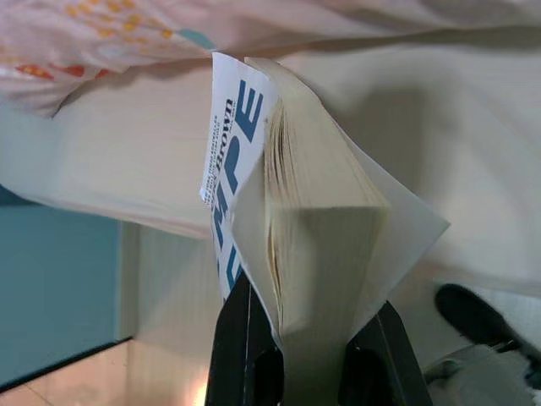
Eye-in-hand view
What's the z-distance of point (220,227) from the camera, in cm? 17.5 cm.
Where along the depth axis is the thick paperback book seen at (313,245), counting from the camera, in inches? 2.3 in.
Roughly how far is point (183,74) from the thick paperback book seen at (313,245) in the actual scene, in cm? 28.5 cm.
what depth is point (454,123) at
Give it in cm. 18.3 cm.
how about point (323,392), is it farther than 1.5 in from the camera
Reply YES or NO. YES.
